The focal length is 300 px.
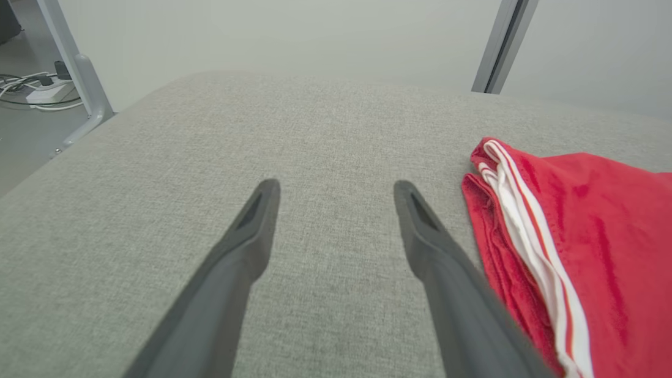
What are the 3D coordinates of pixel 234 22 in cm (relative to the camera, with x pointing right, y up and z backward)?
(-22.9, 37.5, -65.1)

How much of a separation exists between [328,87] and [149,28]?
0.612m

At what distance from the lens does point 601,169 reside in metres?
0.194

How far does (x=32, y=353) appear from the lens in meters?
0.145

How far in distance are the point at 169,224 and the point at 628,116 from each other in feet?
1.636

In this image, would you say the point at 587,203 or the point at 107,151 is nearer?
the point at 587,203

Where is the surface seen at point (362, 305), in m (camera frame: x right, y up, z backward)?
(0.014, -0.061, -0.160)

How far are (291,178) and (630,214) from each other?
0.223m

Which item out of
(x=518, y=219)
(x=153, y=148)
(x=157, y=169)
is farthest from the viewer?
(x=153, y=148)

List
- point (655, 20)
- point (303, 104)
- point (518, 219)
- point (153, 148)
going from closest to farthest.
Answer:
point (518, 219) < point (153, 148) < point (303, 104) < point (655, 20)

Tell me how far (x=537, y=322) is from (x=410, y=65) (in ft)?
1.977

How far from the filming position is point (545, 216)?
17.6 cm

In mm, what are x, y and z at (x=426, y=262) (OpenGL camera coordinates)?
(23, -19, -77)

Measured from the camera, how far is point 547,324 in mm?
142

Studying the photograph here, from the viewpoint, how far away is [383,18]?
0.585 m

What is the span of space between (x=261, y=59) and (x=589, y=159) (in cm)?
67.8

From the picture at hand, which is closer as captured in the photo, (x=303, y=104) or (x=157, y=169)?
(x=157, y=169)

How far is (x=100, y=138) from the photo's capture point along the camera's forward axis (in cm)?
28.7

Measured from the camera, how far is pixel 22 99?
112.1 cm

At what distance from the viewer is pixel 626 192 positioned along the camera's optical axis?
7.12 inches

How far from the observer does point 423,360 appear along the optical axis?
0.467 ft

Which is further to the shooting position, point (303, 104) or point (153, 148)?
point (303, 104)

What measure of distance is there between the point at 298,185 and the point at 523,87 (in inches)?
25.33
